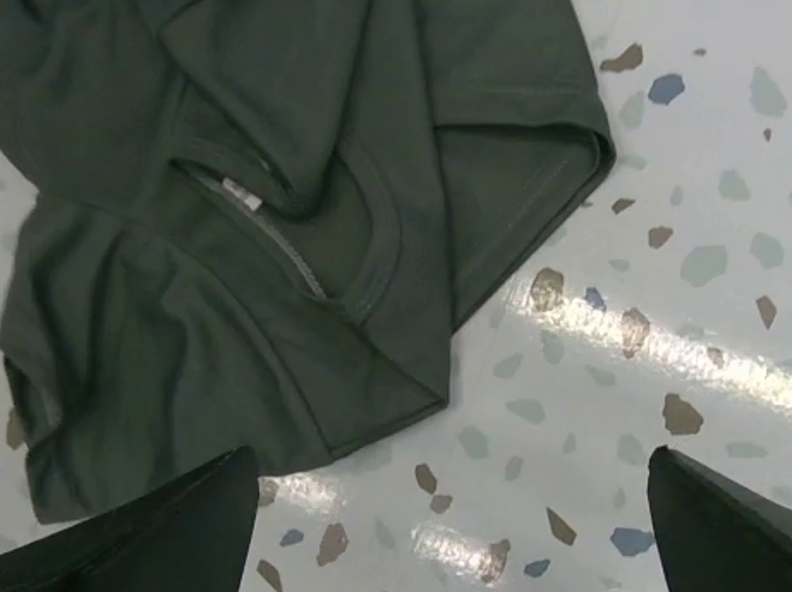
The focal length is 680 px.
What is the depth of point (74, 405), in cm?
30.3
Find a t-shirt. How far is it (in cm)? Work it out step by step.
Position in the image: (292, 165)
Opposite edges: (16, 252), (603, 113)
Apparent size = sqrt((603 - 16)**2 + (252 - 113)**2) = 603 px
True size ~ 26.0 cm
Depth = focal length * true size / apparent size = 680 * 26.0 / 603 = 29.3 cm
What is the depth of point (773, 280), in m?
0.280
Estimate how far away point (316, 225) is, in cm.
30.0
